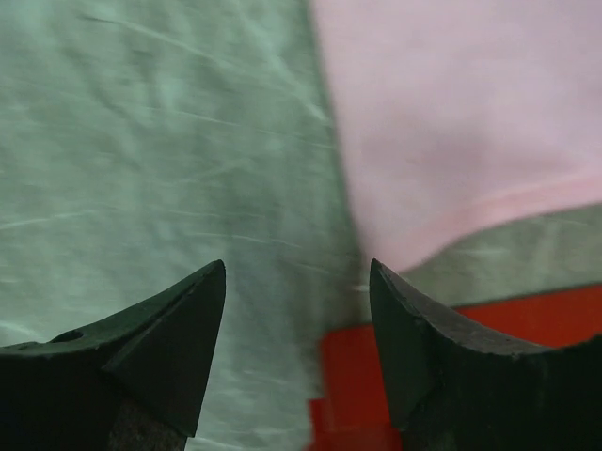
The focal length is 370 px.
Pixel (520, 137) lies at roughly 154 millimeters from the camera.
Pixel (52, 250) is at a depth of 157 millimeters.
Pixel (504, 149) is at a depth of 156 millimeters.
